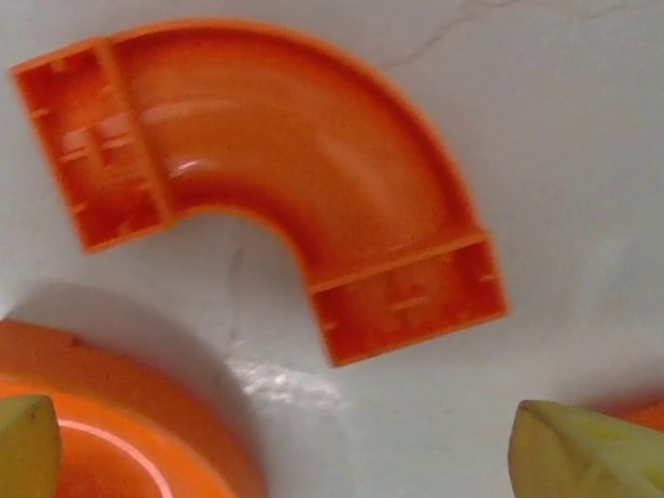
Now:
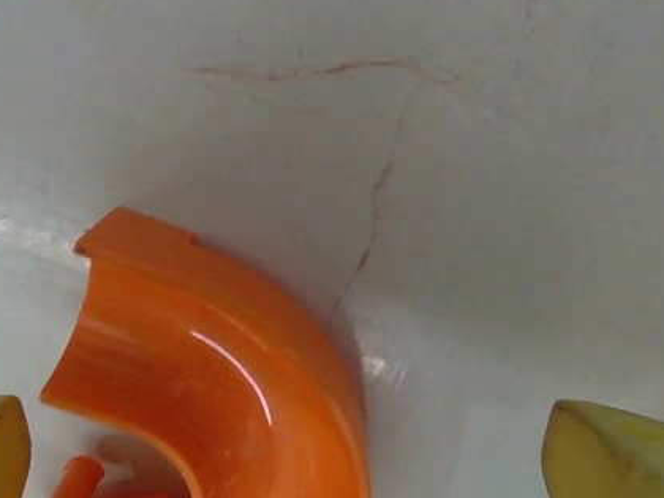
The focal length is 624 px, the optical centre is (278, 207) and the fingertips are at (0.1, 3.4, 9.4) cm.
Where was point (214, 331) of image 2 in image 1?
[106, 429]
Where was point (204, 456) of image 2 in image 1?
out of view
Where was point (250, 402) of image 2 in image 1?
[151, 491]
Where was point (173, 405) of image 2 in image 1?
out of view
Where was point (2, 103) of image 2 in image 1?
out of view
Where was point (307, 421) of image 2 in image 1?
out of view
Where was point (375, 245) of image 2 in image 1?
[241, 321]
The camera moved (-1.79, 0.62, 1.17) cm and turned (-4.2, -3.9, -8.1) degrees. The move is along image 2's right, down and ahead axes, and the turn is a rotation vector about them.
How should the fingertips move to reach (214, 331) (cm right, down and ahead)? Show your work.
Same point in image 1: (106, 429)
Lens distortion: small
Without the rotation = (106, 429) rotated by (4.2, 3.9, 8.1) degrees = (129, 353)
Disparity in x = 129 − 214 = -85 px
Pixels from centre = 129 − 278 = -149 px
Depth = (focal length × move right − pixels from centre × move ahead) ÷ disparity = (624 × (-1.79) − (-149) × 1.17) ÷ (-85) = (-1116.96 − (-174.33)) ÷ (-85) = -942.63 ÷ (-85) = 11.1 cm
Right of the camera = (x − centre x) × depth ÷ focal length = (214 − 278) × 11.1 ÷ 624 = -1.1 cm
Down from the camera = (y − centre y) × depth ÷ focal length = (331 − 207) × 11.1 ÷ 624 = 2.2 cm
From the fingertips = (right, down, depth) − fingertips = (-1.1, 2.2, 11.1) − (0.1, 3.4, 9.4) = (-1.2, -1.2, 1.7) cm
If I closed now, would that point be between the fingertips? no
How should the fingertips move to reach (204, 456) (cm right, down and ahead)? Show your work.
Same point in image 1: out of view, so can't triangulate
Depth ≈ 10.9 cm
Right of the camera = (x − centre x) × depth ÷ focal length = (204 − 278) × 10.9 ÷ 624 = -1.3 cm
Down from the camera = (y − centre y) × depth ÷ focal length = (456 − 207) × 10.9 ÷ 624 = 4.3 cm
From the fingertips = (right, down, depth) − fingertips = (-1.3, 4.3, 10.9) − (0.1, 3.4, 9.4) = (-1.4, 0.9, 1.5) cm
If I closed now, would that point be between the fingertips? maybe
